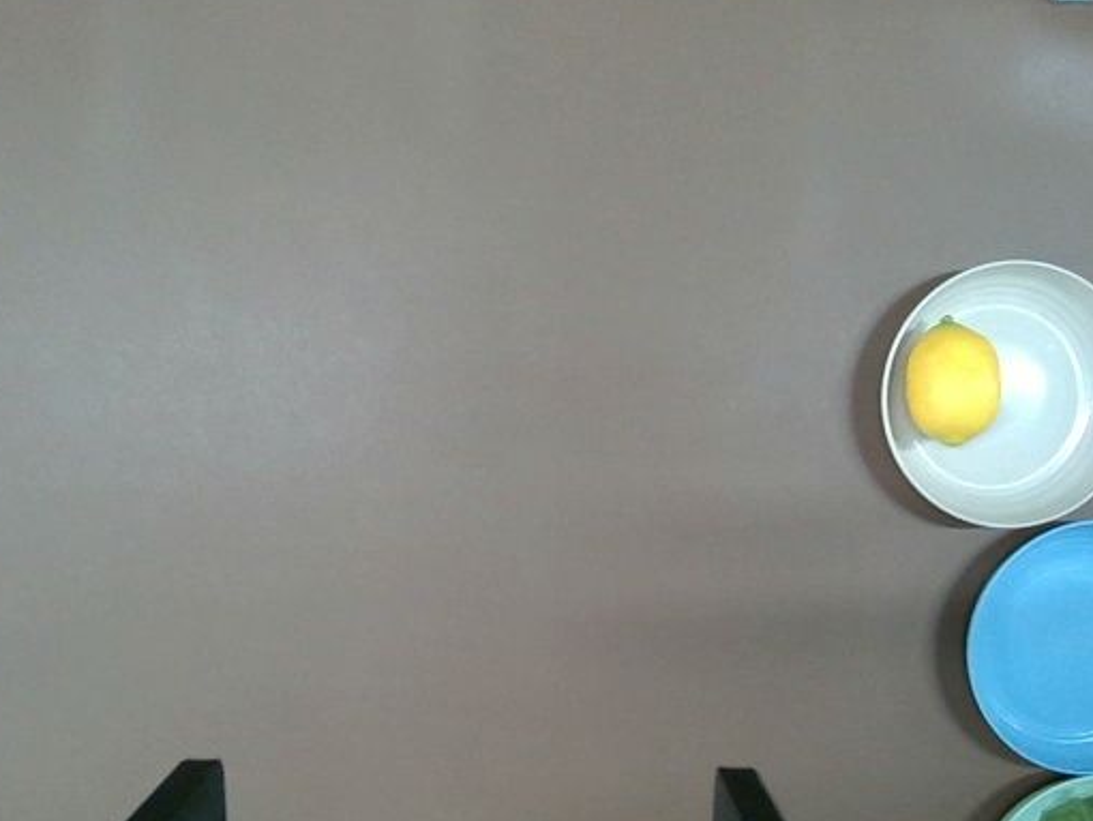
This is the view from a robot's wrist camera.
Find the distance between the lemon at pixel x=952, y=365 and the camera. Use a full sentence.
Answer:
The camera is separated from the lemon at pixel x=952, y=365 by 57.4cm.
